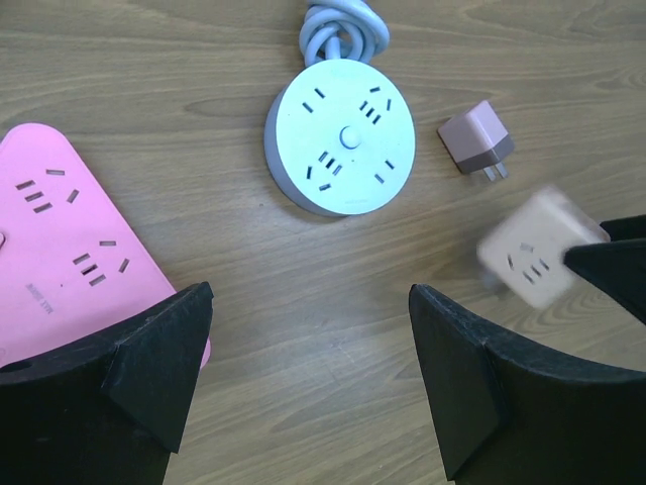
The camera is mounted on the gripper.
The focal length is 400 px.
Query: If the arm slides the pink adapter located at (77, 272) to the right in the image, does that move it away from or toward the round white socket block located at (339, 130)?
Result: Toward.
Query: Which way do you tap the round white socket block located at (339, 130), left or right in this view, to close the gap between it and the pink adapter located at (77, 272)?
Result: Left.
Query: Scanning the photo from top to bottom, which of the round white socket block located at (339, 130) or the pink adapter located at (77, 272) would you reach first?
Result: The round white socket block.
